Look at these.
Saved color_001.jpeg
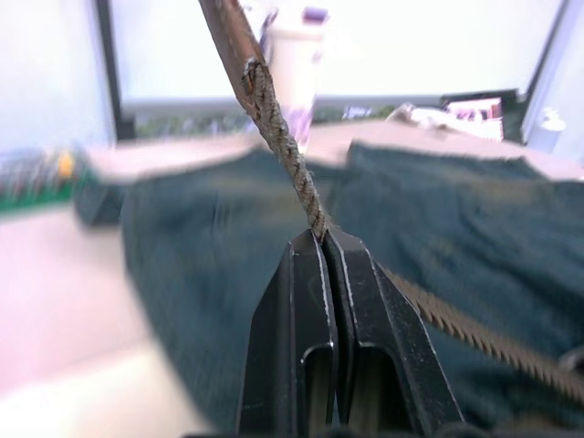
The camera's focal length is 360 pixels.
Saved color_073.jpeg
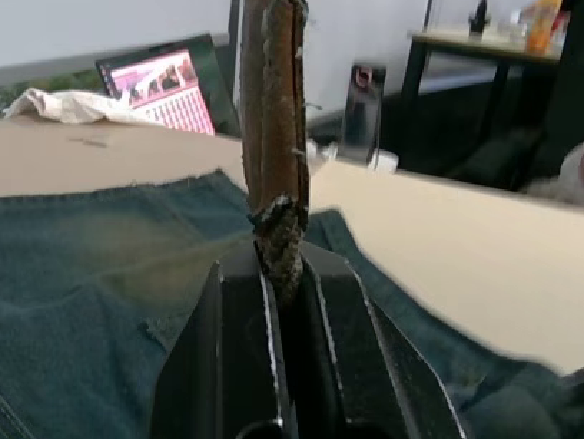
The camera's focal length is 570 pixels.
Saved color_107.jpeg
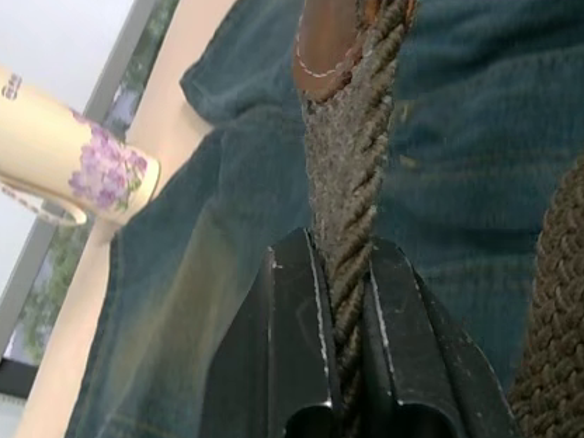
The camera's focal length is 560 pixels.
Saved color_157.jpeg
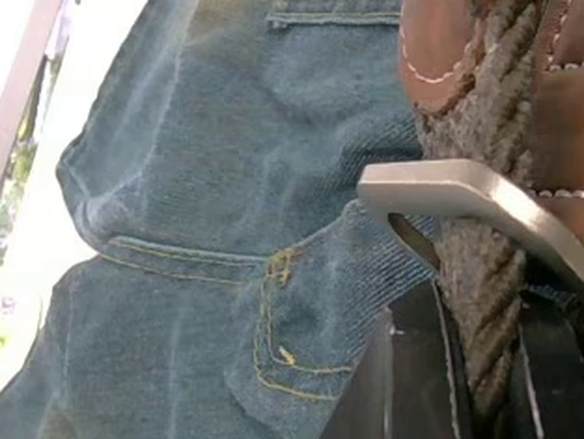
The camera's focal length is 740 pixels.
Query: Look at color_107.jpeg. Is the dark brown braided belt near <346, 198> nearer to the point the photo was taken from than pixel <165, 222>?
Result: yep
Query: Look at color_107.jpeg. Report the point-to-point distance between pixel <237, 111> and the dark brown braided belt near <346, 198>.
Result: The distance is about 293 mm.
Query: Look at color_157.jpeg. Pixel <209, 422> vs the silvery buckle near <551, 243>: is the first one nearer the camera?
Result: nope
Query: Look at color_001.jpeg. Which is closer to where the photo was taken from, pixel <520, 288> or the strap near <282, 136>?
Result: The strap near <282, 136> is in front.
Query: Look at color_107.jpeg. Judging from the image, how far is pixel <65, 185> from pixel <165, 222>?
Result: My estimate is 103 mm.
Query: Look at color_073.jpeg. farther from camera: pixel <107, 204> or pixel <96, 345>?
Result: Looks like pixel <107, 204>.
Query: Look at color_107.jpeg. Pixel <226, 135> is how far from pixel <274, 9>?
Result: About 128 mm.
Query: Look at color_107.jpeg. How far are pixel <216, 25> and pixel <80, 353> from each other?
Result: My estimate is 313 mm.
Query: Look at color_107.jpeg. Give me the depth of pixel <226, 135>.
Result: Roughly 340 mm from the viewpoint.
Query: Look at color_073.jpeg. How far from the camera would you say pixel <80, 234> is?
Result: 405 mm.
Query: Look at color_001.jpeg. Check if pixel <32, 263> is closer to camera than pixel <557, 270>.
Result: yep
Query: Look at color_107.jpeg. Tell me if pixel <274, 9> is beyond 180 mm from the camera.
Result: yep
